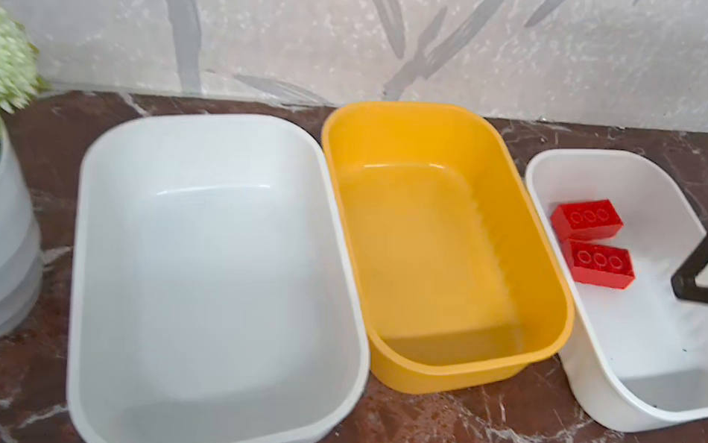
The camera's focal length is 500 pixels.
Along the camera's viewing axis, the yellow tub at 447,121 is 0.47 meters out.
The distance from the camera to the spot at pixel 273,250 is 0.42 meters.
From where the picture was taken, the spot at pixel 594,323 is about 0.42 meters away.
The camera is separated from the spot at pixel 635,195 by 0.48 meters.
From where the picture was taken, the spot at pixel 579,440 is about 0.36 meters away.
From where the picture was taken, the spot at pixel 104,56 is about 0.53 meters away.
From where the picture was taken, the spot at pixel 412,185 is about 0.49 meters away.
